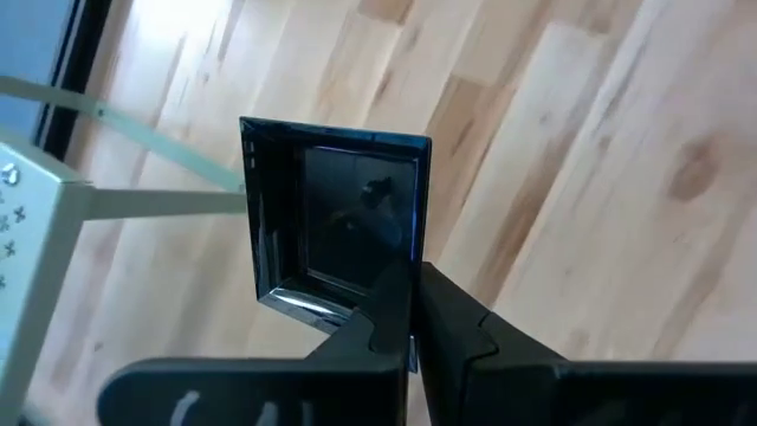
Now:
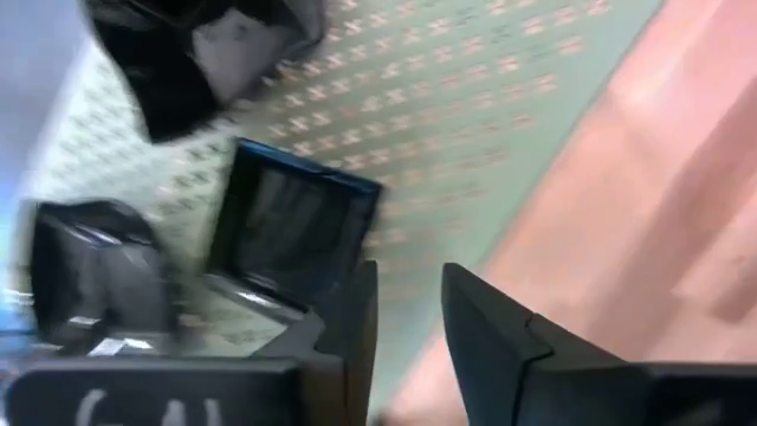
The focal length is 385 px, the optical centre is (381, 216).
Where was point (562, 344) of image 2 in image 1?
on the gripper
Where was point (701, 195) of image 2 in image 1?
hidden
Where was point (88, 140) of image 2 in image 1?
out of view
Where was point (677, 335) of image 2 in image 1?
out of view
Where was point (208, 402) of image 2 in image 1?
on the gripper
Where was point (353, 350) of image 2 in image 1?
on the gripper
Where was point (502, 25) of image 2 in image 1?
out of view
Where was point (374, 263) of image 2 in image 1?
on the gripper
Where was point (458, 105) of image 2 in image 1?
out of view
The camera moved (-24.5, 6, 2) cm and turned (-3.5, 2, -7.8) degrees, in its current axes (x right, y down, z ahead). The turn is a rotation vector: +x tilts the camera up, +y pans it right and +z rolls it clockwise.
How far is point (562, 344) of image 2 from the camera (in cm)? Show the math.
Same point in image 1: it moves with the camera, so can't triangulate
Depth ≈ 6.2 cm
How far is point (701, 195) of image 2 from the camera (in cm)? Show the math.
Same point in image 1: hidden, so can't triangulate
Depth ≈ 25.6 cm
